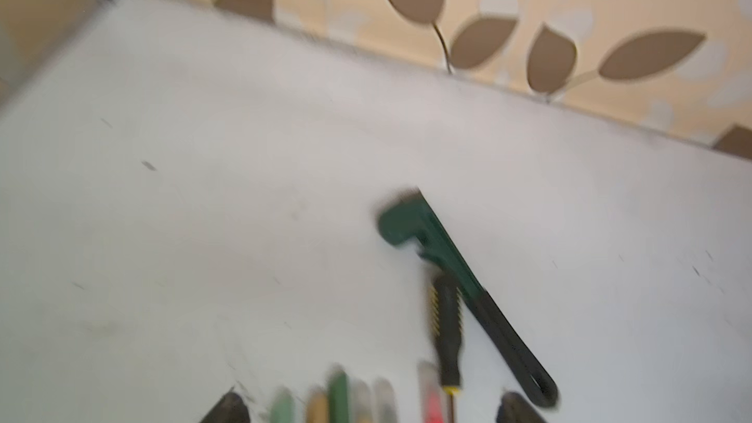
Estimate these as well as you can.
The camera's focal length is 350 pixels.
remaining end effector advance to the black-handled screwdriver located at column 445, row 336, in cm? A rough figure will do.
16

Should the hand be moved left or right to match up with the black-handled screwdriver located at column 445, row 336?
right

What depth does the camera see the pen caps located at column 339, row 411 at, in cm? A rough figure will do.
26

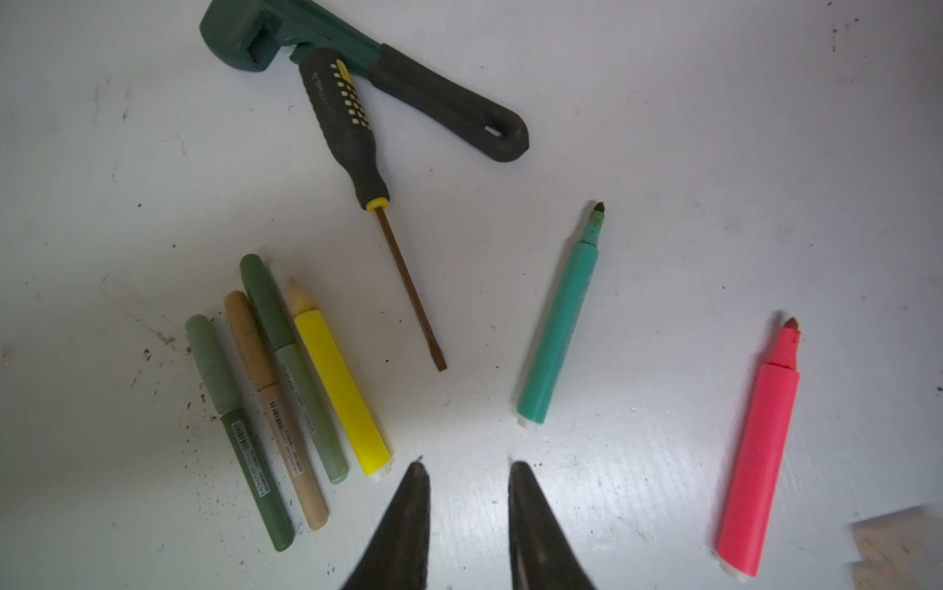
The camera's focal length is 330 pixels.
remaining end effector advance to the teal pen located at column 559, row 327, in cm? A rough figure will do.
9

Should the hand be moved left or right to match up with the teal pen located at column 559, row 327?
right

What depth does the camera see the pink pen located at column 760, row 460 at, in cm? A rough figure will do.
16

